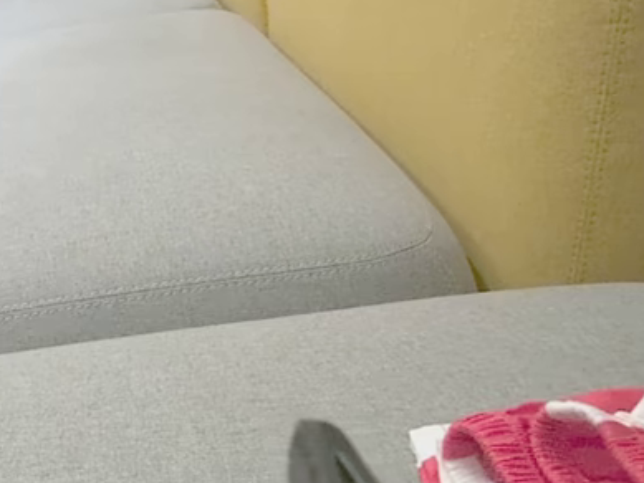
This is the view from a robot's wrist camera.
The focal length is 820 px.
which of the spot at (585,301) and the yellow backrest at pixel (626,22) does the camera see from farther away The more distant is the yellow backrest at pixel (626,22).
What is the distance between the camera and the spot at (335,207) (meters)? Depth: 0.661 m.
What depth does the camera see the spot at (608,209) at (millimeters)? It's about 606 mm away.
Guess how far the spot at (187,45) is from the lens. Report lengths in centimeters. Somewhere near 118.0 cm.
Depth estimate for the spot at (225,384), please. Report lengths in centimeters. That's 38.6 cm.
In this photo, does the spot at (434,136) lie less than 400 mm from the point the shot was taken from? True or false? false
